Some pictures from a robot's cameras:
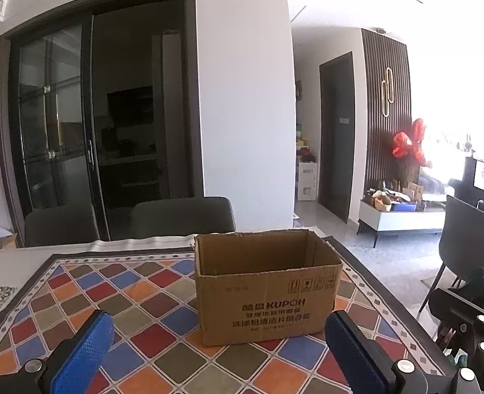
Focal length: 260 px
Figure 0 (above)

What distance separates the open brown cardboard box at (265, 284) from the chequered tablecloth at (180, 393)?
0.7 feet
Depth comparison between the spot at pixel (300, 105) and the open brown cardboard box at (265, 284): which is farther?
the spot at pixel (300, 105)
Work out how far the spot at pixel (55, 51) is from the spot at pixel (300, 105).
12.1 feet
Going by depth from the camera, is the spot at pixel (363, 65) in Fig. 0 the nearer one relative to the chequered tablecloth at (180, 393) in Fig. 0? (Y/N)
N
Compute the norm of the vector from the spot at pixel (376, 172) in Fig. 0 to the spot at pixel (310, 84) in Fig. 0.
6.2 feet
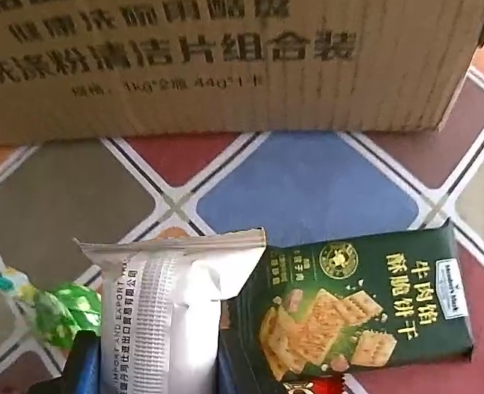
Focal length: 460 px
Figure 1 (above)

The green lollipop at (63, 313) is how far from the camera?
0.5 feet
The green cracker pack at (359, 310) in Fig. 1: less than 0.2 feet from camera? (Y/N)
N
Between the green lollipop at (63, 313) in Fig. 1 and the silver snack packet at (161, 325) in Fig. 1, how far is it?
0.2 feet
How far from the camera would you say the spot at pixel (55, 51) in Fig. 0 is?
4.1 feet
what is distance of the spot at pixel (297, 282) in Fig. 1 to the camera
0.5 feet
